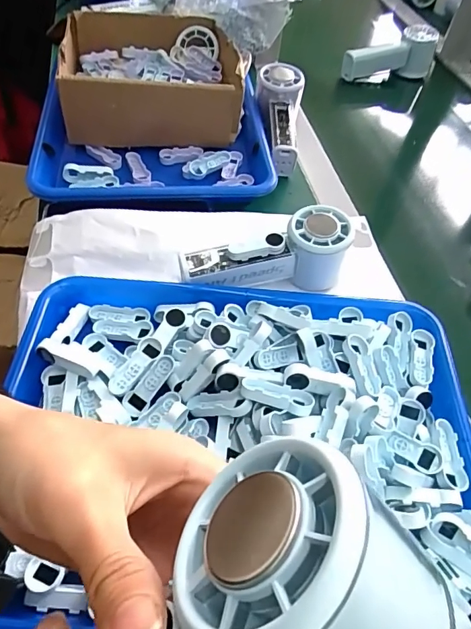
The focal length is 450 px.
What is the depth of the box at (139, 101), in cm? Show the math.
Opposite edges: (56, 79), (244, 79)
Actual span ≈ 22.7 cm
Span in the image = 244 − 56 = 188 px
Distance = focal length × actual span ÷ span in the image = 450 × 22.7 ÷ 188 = 54.3 cm
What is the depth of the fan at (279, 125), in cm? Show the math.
Opposite edges: (289, 64), (277, 175)
Actual span ≈ 13.5 cm
Span in the image = √((289 − 277)² + (175 − 64)²) = 112 px
Distance = focal length × actual span ÷ span in the image = 450 × 13.5 ÷ 112 = 54.2 cm
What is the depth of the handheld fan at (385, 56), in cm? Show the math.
Opposite edges: (343, 54), (435, 51)
Actual span ≈ 14.3 cm
Span in the image = √((435 − 343)² + (54 − 51)²) = 92 px
Distance = focal length × actual span ÷ span in the image = 450 × 14.3 ÷ 92 = 69.9 cm
